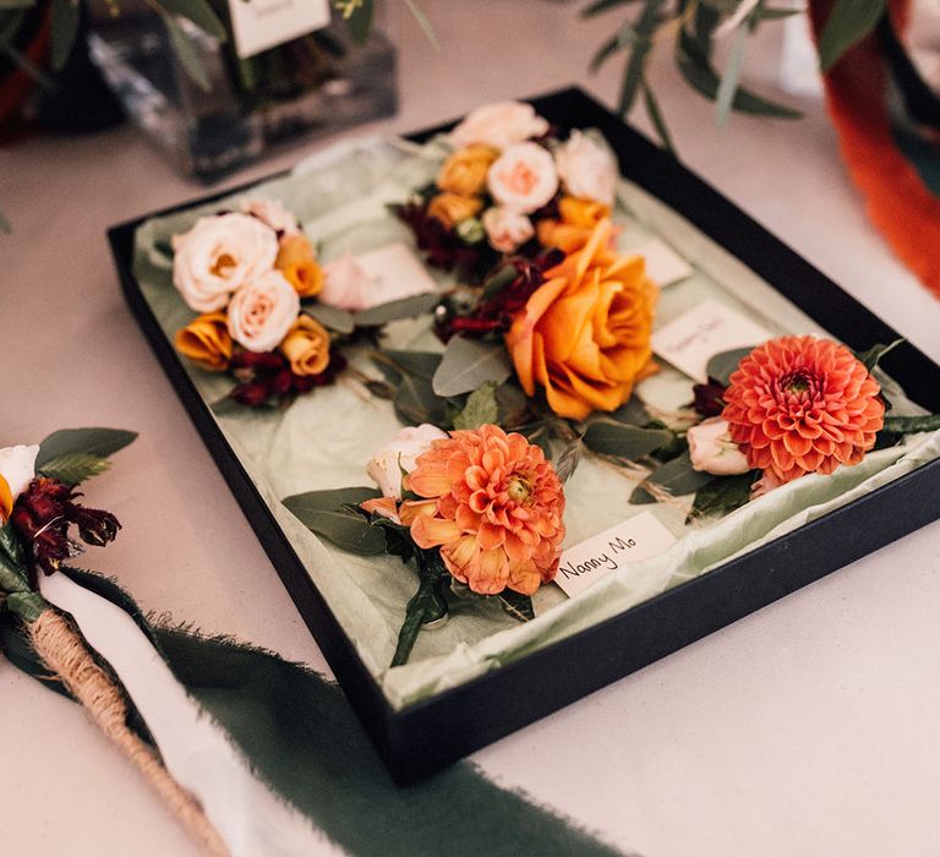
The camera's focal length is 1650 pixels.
[request] What's the depth of the orange dahlia at column 488, row 509 in this frame?
[reply] Roughly 0.574 m
[request] need distance the paper tag at column 611, row 552 to the orange rose at column 586, row 331
[reply] Roughly 0.089 m
[request] between the eucalyptus leaf at column 711, row 82 and the orange rose at column 586, row 331 which is further from camera
[reply] The eucalyptus leaf
[request] Straight-line distance, pixel column 27, row 397 to the orange dahlia at column 488, row 509?
[reply] Roughly 0.253 m
[request] For pixel column 27, row 397 and pixel column 678, row 605, whose distance to the camera is larger?
[reply] Pixel column 27, row 397
[request] Find which of pixel column 126, row 168 and the paper tag at column 611, row 552 lies farther from the camera.
[reply] Pixel column 126, row 168
[request] Estimate the camera's range to pixel column 836, row 411.
[reply] Roughly 0.608 m
